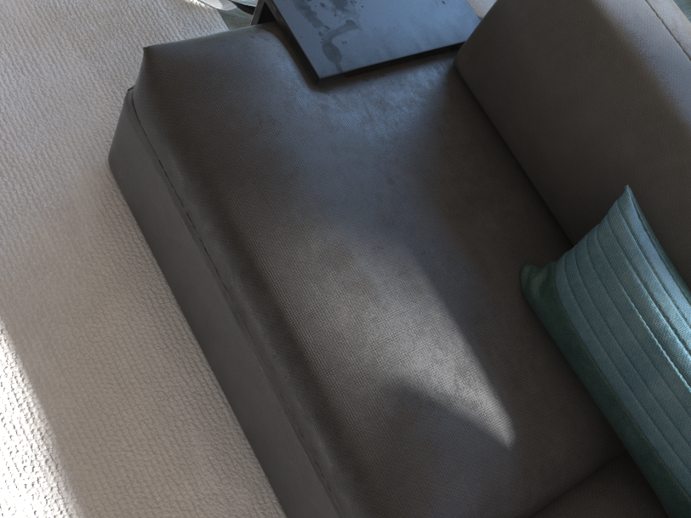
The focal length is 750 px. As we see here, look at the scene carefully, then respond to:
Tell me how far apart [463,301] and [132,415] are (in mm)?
624

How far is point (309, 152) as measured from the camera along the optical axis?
1.26 metres

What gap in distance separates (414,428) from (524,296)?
0.32 meters

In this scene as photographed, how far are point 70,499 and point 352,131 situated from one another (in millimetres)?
785

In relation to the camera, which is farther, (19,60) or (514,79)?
(19,60)

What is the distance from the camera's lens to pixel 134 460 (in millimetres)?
1312

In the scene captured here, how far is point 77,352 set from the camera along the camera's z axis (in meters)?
1.36

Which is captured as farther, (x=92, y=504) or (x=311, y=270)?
(x=92, y=504)

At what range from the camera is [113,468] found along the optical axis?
1295mm

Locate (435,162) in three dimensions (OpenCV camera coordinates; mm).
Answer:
(160, -171, 1352)

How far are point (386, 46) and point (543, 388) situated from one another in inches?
27.0

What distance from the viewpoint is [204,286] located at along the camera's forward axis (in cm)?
132

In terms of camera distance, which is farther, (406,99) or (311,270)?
(406,99)

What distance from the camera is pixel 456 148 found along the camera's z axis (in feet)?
4.57

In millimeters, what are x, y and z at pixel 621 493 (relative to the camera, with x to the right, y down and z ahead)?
(443, 377, 1202)

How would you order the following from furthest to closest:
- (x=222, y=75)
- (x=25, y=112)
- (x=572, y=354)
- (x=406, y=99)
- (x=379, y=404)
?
(x=25, y=112), (x=406, y=99), (x=222, y=75), (x=572, y=354), (x=379, y=404)

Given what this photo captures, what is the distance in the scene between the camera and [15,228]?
1.43 metres

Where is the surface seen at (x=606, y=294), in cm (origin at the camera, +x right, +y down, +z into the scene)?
(39, 5, 114)

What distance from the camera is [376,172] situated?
129 cm

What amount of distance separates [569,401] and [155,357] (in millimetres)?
746

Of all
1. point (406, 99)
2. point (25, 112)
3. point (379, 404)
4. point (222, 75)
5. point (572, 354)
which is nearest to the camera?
point (379, 404)

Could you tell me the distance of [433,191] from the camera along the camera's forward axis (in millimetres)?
1316

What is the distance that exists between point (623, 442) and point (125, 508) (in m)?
0.83
